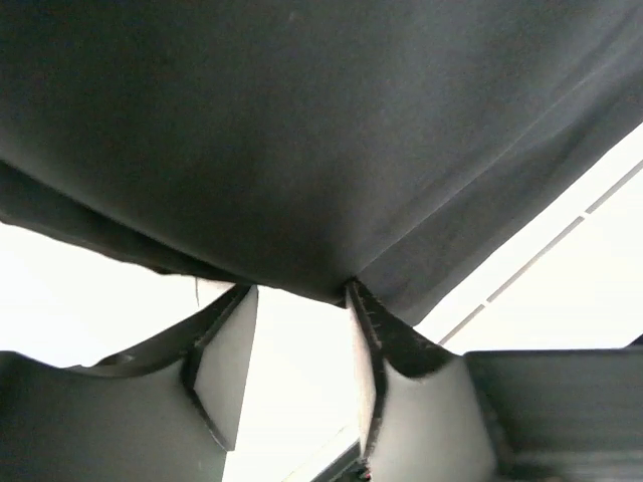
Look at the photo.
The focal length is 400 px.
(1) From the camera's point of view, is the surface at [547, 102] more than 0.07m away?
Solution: Yep
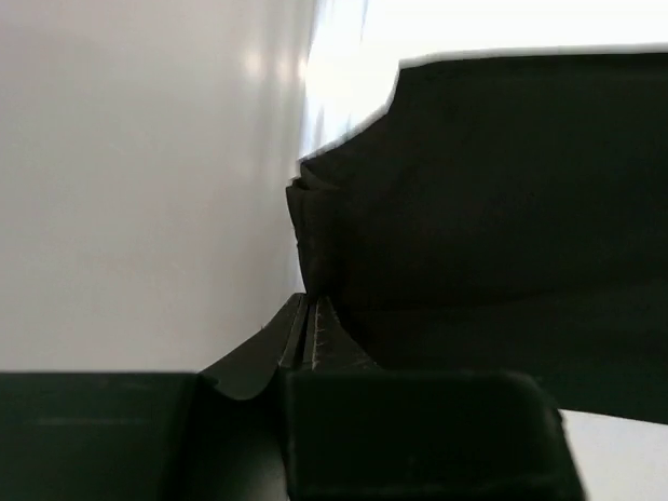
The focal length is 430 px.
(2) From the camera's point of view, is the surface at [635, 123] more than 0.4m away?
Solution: Nope
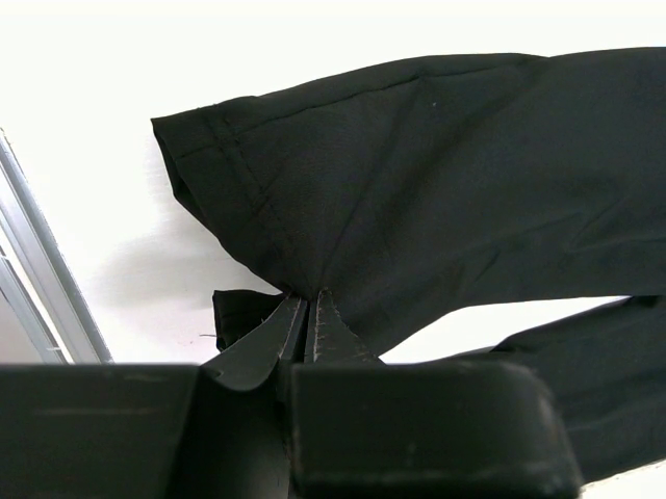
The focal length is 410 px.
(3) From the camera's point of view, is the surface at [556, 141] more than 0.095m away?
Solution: Yep
